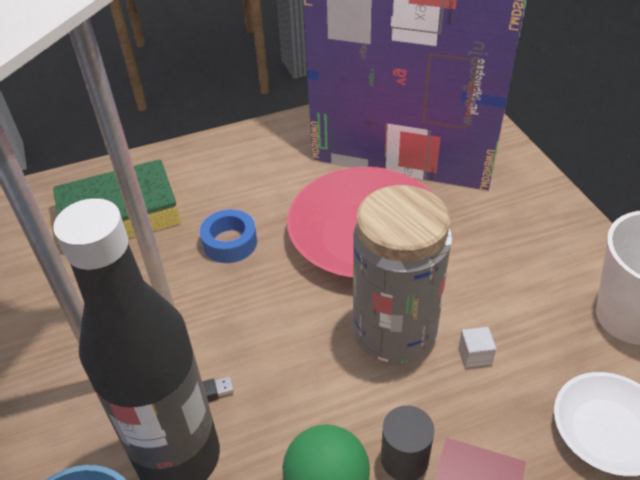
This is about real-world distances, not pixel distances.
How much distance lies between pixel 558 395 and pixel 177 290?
1.036ft

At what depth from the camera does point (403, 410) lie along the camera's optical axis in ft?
1.497

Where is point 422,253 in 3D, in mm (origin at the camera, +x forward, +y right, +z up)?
(441, 66, -9)

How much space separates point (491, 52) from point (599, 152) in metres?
1.479

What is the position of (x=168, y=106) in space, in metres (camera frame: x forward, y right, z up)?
(2.115, -0.466, 0.410)

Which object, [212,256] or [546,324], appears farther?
[212,256]

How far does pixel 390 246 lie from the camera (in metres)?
0.438

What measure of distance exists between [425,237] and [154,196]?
0.957ft

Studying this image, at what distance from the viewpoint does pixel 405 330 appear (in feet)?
1.620

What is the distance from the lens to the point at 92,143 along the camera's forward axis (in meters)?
1.999

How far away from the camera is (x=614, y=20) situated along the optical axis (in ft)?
7.817

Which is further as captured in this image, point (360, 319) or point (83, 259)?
point (360, 319)

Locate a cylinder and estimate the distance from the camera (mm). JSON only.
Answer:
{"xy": [406, 442], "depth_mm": 440}

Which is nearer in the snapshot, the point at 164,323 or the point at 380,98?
the point at 164,323

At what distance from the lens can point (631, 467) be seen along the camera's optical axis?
458mm

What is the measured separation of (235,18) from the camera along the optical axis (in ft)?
8.136

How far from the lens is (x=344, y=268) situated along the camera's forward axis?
58.3 centimetres

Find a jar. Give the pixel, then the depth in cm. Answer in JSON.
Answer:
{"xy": [399, 272], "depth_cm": 44.8}

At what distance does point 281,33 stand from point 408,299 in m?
1.852
